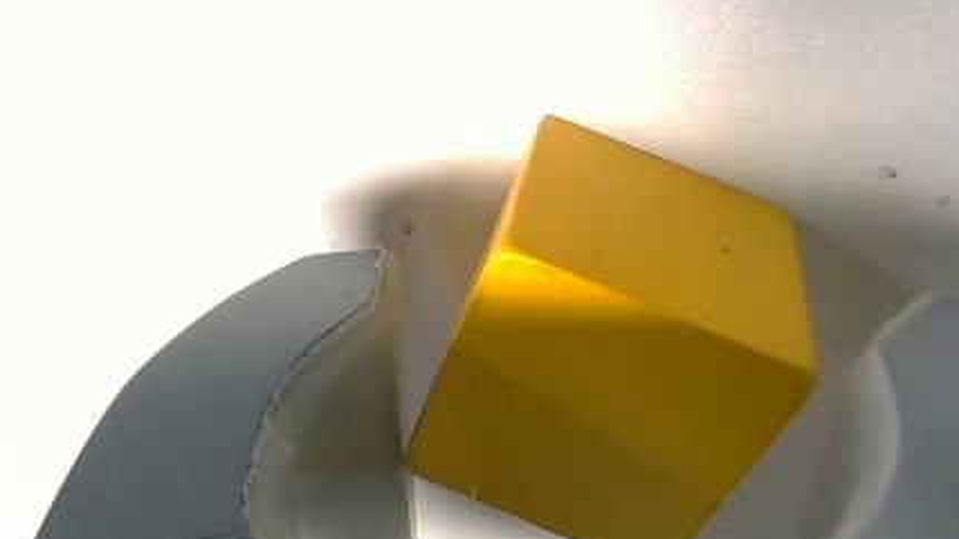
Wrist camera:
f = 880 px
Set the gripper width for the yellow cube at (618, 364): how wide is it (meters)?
Approximately 0.039 m

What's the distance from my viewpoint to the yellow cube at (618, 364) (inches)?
Approximately 4.0 in

